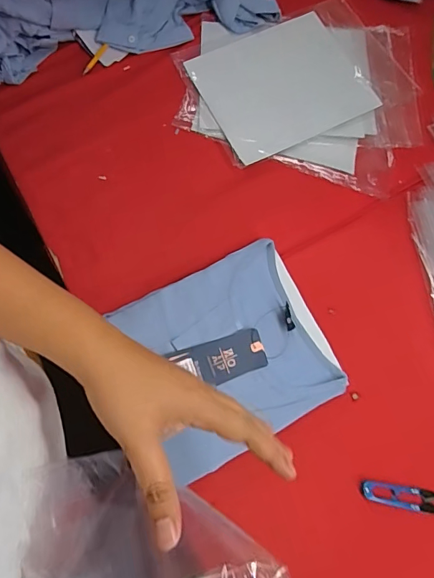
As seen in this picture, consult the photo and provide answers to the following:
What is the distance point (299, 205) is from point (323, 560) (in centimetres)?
42.6

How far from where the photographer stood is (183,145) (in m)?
0.605

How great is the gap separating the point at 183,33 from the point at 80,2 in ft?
0.565

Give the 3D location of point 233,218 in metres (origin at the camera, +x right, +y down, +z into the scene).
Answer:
(0.022, -0.105, 0.598)

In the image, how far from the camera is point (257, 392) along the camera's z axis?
1.793ft

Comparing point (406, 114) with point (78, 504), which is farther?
point (406, 114)

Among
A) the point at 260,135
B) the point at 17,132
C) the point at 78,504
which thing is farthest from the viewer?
the point at 260,135

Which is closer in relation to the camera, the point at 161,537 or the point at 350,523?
the point at 161,537

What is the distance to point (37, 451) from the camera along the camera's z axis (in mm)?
353

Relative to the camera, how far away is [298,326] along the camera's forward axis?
57.0cm

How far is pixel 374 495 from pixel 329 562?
9.0cm

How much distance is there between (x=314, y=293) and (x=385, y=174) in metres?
0.219

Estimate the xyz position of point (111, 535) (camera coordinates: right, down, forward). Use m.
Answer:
(-0.093, 0.202, 0.411)

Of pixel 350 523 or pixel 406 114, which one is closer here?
pixel 350 523

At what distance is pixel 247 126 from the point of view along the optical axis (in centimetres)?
61.0

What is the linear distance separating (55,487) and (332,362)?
1.149 ft

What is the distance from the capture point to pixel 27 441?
1.125ft

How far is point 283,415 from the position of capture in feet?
1.825

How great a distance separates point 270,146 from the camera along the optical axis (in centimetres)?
61.5

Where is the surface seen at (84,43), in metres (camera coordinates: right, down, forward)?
(-0.208, -0.386, 0.578)

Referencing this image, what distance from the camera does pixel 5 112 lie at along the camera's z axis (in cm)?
55.3

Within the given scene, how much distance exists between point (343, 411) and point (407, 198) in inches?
12.31

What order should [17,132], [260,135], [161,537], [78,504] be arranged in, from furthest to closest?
[260,135]
[17,132]
[78,504]
[161,537]
